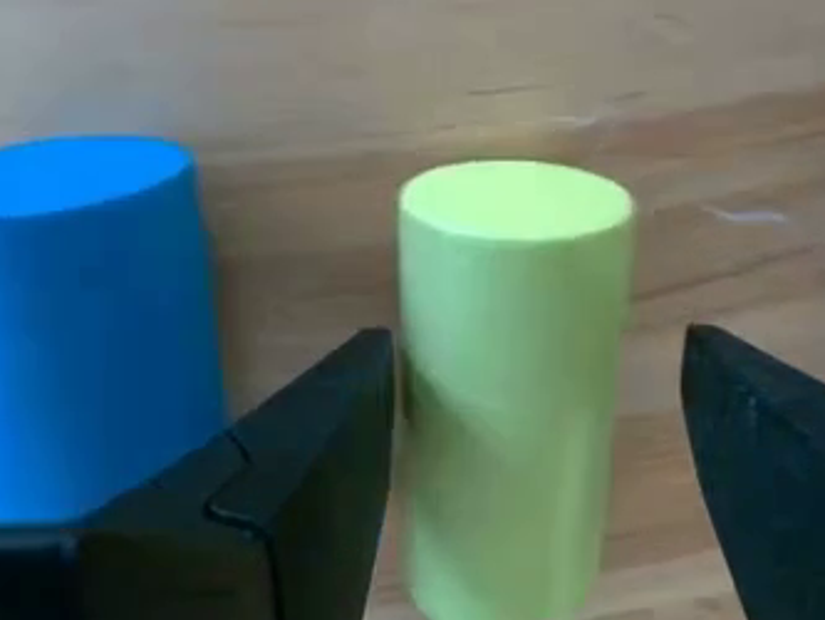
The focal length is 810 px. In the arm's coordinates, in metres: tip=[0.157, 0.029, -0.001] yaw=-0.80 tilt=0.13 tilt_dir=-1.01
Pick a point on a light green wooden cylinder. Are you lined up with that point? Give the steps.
Light green wooden cylinder: pixel (506, 393)
Going straight down, the gripper lands at: (547, 361)
Offset right in the picture ≈ -0.008 m
Offset up in the picture ≈ 0.002 m
Picture right, in the arm's axes = (cos(yaw), sin(yaw)) = (cos(-0.80), sin(-0.80)) = (0.697, -0.717)
Picture up, in the arm's axes = (-sin(yaw), cos(yaw)) = (0.717, 0.697)
Move = offset right × picture right + offset up × picture up = -0.008 × (0.697, -0.717) + 0.002 × (0.717, 0.697) = (-0.004, 0.007) m
Goal = tip + move = (0.157, 0.029) + (-0.004, 0.007) = (0.153, 0.036) m
Length of the move = √((-0.004)² + 0.007²) = 0.008 m
Lined up (within 0.02 m)? 0.008 < 0.02, so yes
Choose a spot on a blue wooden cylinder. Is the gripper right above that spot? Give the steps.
Blue wooden cylinder: pixel (70, 321)
Going straight down, the gripper lands at: (547, 361)
Offset right in the picture ≈ -0.057 m
Offset up in the picture ≈ 0.015 m
Picture right, in the arm's axes = (cos(yaw), sin(yaw)) = (cos(-0.80), sin(-0.80)) = (0.697, -0.717)
Picture up, in the arm's axes = (-sin(yaw), cos(yaw)) = (0.717, 0.697)
Move = offset right × picture right + offset up × picture up = -0.057 × (0.697, -0.717) + 0.015 × (0.717, 0.697) = (-0.029, 0.051) m
Goal = tip + move = (0.157, 0.029) + (-0.029, 0.051) = (0.128, 0.080) m
Length of the move = √((-0.029)² + 0.051²) = 0.059 m
Lined up (within 0.02 m)? 0.059 ≥ 0.02, so no
